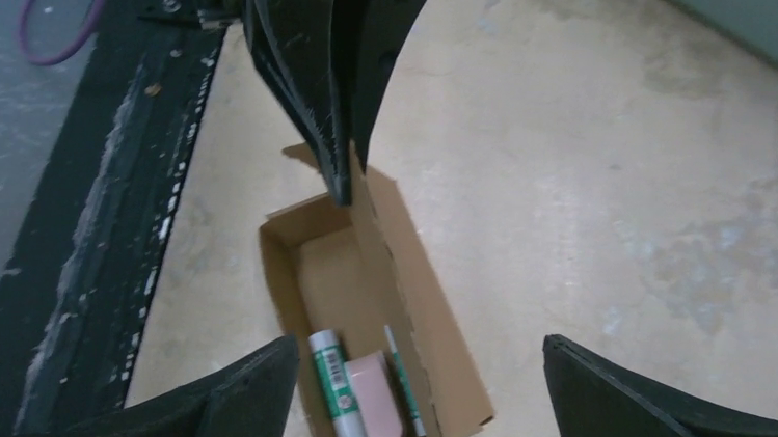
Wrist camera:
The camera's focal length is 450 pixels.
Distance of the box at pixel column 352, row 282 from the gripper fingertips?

roughly 21.2cm

